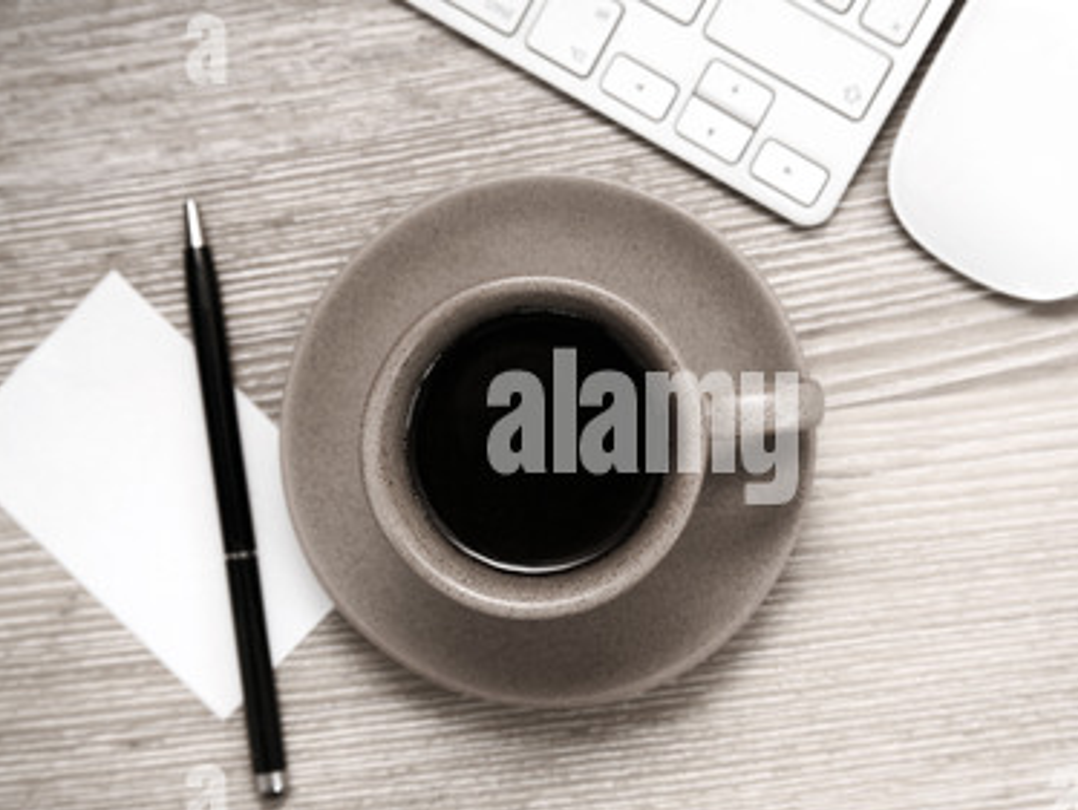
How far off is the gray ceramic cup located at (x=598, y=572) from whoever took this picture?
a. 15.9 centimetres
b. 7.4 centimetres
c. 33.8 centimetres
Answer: c.
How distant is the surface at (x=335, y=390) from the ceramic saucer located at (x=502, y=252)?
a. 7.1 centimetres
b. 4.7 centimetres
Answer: b.
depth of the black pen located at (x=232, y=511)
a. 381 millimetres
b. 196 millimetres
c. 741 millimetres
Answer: a.
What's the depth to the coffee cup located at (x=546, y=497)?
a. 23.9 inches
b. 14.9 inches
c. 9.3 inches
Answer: b.
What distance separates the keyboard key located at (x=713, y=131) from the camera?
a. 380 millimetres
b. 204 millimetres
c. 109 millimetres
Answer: a.
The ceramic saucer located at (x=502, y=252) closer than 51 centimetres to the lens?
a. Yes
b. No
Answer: a.
